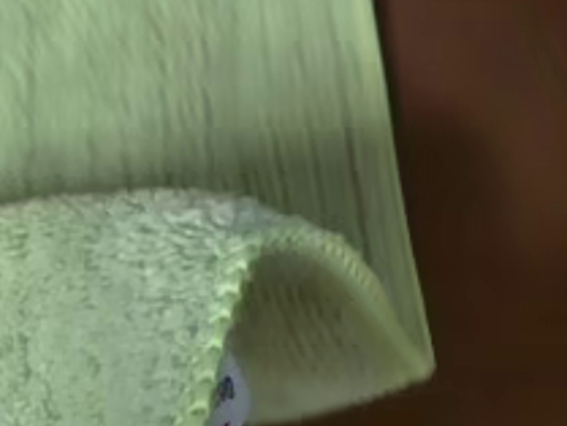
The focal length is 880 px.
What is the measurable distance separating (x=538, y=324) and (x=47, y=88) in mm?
109

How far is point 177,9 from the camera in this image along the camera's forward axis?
7.43 inches

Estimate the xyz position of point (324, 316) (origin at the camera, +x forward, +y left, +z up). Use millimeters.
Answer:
(153, -7, -18)

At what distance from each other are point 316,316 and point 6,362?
5.8 centimetres

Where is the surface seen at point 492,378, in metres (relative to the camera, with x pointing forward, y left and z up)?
(0.163, -0.037, -0.030)

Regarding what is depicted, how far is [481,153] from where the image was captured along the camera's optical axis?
0.577 feet

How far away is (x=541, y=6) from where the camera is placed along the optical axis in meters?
0.185

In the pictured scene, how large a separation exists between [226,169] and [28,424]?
0.063m

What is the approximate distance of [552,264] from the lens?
0.554 feet

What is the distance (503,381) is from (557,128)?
5.0cm

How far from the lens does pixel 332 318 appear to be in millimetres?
154

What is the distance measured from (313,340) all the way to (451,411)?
29 mm

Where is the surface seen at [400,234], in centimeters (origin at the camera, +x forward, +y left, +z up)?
(17.2, -2.1, -0.4)

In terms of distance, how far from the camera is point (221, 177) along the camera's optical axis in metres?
0.176

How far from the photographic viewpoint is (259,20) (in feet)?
0.613

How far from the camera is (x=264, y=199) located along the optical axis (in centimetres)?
17.5

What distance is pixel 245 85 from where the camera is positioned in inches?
7.19
